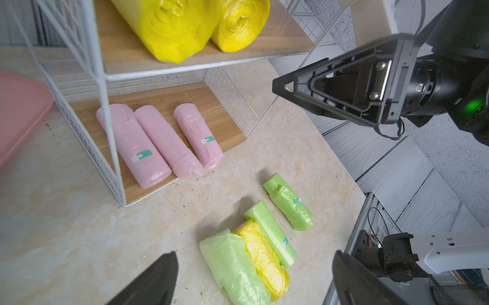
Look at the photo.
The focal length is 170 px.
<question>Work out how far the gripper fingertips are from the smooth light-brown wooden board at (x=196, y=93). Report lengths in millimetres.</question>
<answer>419</answer>
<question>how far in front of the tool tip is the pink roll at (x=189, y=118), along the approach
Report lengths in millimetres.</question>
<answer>275</answer>
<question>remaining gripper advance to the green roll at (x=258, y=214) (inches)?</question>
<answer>7.8</answer>
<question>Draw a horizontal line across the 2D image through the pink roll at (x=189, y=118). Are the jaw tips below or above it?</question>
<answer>below</answer>
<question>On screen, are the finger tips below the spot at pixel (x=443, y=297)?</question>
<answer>no</answer>
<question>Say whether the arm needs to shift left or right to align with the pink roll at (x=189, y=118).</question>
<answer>left</answer>
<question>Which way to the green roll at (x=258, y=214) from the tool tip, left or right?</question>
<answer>right</answer>
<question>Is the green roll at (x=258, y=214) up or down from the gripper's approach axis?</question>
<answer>down</answer>
